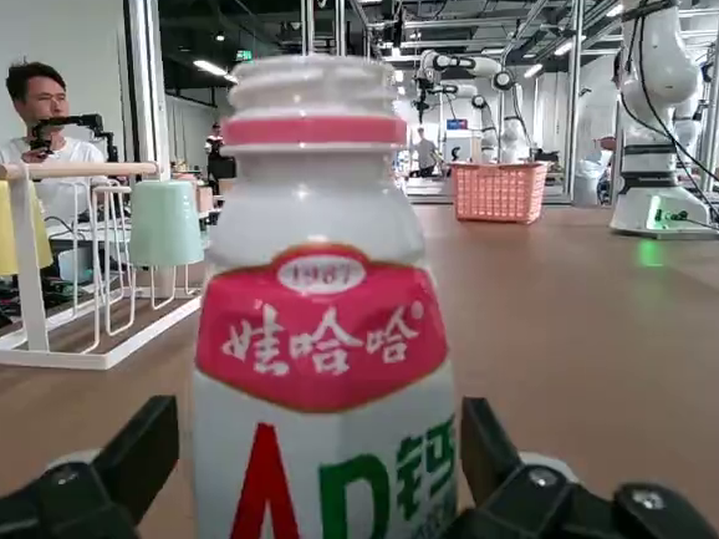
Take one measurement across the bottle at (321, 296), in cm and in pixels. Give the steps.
Actual span ≈ 4.7 cm
Edge pixels: (204, 296), (434, 296)
Span in pixels = 434 - 204 = 230 px
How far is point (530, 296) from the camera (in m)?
0.631
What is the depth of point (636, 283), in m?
0.687
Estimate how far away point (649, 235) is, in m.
1.091
